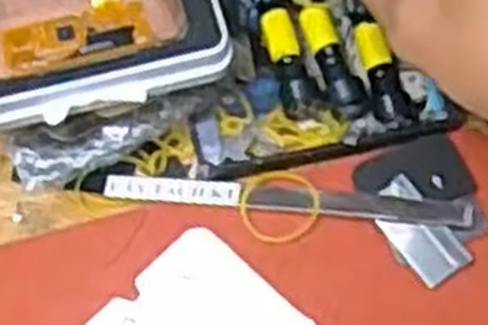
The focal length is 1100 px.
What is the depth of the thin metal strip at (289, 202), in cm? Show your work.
Endpoints: (105, 184), (477, 216)
True span ≈ 13.4 cm
Span in pixels = √((477 − 105)² + (216 − 184)²) = 373 px
Depth = focal length × true span / span in pixels = 1100 × 13.4 / 373 = 39.5 cm
